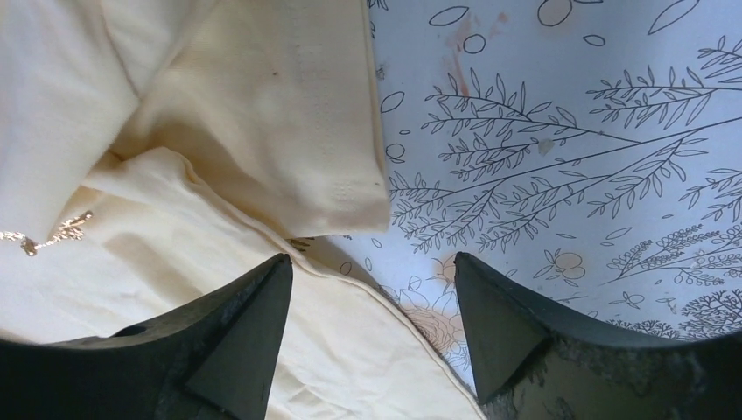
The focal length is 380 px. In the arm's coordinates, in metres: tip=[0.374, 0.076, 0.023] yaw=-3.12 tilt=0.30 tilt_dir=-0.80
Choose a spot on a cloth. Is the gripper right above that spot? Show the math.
Cloth: at (241, 144)
Where the gripper would land: (382, 229)
Error right in the image ≈ -0.058 m
Error up in the image ≈ 0.035 m
Image right, in the arm's axes = (cos(yaw), sin(yaw)) = (cos(-3.12), sin(-3.12)) = (-1.000, -0.022)
Image up, in the arm's axes = (-sin(yaw), cos(yaw)) = (0.022, -1.000)
Move = error right × image right + error up × image up = -0.058 × (-1.000, -0.022) + 0.035 × (0.022, -1.000) = (0.059, -0.034) m
New position = tip + move = (0.374, 0.076) + (0.059, -0.034) = (0.433, 0.042) m
Distance to move = √(0.059² + (-0.034)²) = 0.068 m
Lined up (within 0.02 m)? 0.068 ≥ 0.02, so no
